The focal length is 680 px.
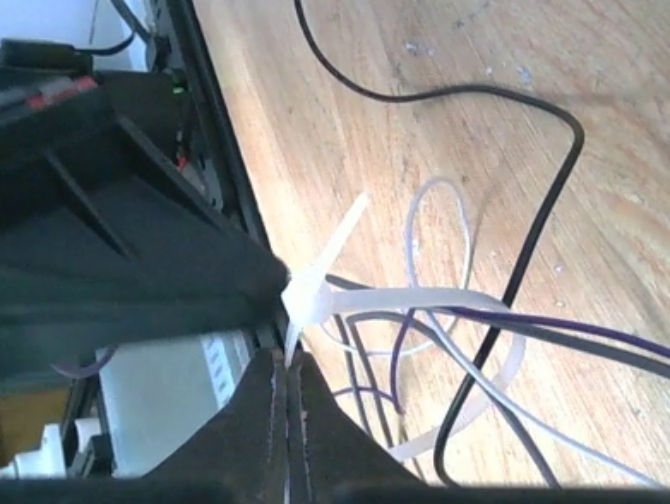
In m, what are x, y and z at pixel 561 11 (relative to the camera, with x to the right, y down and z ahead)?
(0.068, -0.073, 0.210)

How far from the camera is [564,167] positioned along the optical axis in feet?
0.689

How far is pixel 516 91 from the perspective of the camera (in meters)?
0.227

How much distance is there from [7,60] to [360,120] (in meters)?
0.233

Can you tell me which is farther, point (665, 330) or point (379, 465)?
point (665, 330)

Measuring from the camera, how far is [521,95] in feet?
0.735

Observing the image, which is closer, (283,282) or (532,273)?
(283,282)

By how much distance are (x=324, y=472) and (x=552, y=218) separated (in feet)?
0.514

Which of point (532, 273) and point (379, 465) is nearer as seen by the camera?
point (379, 465)

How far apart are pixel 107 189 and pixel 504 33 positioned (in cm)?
13.9

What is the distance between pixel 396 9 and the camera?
11.11 inches

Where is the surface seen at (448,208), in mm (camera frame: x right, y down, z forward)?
(43, -16, 258)

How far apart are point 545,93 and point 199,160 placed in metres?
0.286

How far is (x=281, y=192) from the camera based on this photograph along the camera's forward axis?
14.86 inches

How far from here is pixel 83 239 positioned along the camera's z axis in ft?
0.555

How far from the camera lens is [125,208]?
179 millimetres

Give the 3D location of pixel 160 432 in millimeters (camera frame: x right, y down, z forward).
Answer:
(-159, 165, 600)

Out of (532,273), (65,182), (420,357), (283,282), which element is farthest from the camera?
(420,357)

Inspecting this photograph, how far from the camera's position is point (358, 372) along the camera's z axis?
31.7 centimetres

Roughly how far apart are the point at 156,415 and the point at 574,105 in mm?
507

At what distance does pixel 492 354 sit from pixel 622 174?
7.9 centimetres

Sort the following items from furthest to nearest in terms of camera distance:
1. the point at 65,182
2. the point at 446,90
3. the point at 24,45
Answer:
the point at 24,45, the point at 446,90, the point at 65,182

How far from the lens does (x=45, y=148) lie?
0.607 ft
